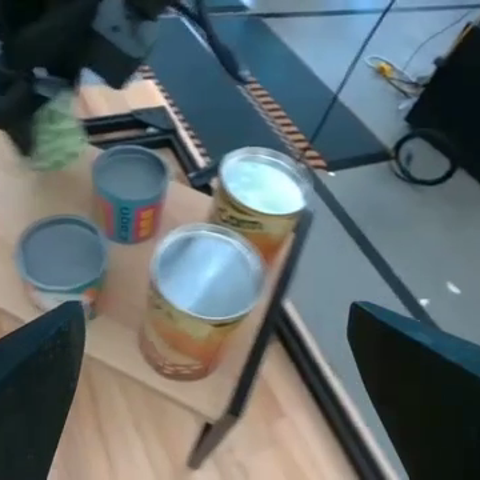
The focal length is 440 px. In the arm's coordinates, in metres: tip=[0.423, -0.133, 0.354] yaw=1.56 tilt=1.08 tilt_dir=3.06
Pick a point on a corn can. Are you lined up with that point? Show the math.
Corn can: pixel (263, 186)
Going straight down, the gripper lands: below the image
Error right in the image ≈ 0.063 m
Error up in the image ≈ 0.180 m
Image right, in the arm's axes = (cos(yaw), sin(yaw)) = (cos(1.56), sin(1.56)) = (0.011, 1.000)
Image up, in the arm's axes = (-sin(yaw), cos(yaw)) = (-1.000, 0.011)
Move = error right * image right + error up * image up = 0.063 * (0.011, 1.000) + 0.180 * (-1.000, 0.011) = (-0.179, 0.065) m
Goal = tip + move = (0.423, -0.133) + (-0.179, 0.065) = (0.244, -0.068) m
Distance to move = sqrt((-0.179)^2 + 0.065^2) = 0.190 m
Lined up (within 0.02 m)? 0.190 >= 0.02, so no
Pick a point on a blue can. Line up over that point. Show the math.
Blue can: pixel (130, 171)
Going straight down, the gripper lands: below the image
Error right in the image ≈ -0.034 m
Error up in the image ≈ 0.226 m
Image right, in the arm's axes = (cos(yaw), sin(yaw)) = (cos(1.56), sin(1.56)) = (0.011, 1.000)
Image up, in the arm's axes = (-sin(yaw), cos(yaw)) = (-1.000, 0.011)
Move = error right * image right + error up * image up = -0.034 * (0.011, 1.000) + 0.226 * (-1.000, 0.011) = (-0.226, -0.032) m
Goal = tip + move = (0.423, -0.133) + (-0.226, -0.032) = (0.197, -0.165) m
Distance to move = sqrt((-0.226)^2 + (-0.032)^2) = 0.228 m
Lined up before the move (within 0.02 m)? 0.228 >= 0.02, so no
